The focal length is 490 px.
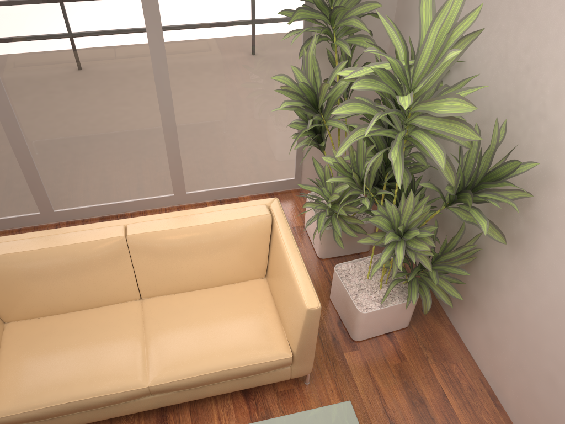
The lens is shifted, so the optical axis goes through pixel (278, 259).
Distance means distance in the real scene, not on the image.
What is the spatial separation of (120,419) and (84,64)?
218 cm

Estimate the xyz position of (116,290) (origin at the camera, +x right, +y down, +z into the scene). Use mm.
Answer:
(-919, 174, 2749)

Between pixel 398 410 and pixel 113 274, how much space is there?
1.80m

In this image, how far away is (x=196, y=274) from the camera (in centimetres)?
281

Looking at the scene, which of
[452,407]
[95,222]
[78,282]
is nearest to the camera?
[78,282]

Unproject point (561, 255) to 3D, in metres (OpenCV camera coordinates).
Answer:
(1.29, -0.02, 2.23)

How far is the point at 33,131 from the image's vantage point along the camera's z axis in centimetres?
329

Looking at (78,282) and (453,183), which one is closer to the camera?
(453,183)

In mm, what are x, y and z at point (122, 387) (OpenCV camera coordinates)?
(-786, 643, 2448)

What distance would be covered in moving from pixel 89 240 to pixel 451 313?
231 cm

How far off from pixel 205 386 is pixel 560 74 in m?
2.23

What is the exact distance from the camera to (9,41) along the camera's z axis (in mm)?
2868

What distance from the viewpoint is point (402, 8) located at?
3.24m

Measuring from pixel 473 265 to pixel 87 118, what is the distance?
2696mm

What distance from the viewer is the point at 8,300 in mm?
2616

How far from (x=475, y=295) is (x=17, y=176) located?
3221 millimetres

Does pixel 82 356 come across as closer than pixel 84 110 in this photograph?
Yes

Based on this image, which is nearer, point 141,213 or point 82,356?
point 82,356

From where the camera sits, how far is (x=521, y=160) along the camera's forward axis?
2385 millimetres

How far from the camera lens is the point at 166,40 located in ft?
10.1

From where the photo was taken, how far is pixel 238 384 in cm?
267

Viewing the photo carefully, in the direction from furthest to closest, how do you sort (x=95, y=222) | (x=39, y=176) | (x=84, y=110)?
(x=95, y=222)
(x=39, y=176)
(x=84, y=110)

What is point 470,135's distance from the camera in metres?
1.87
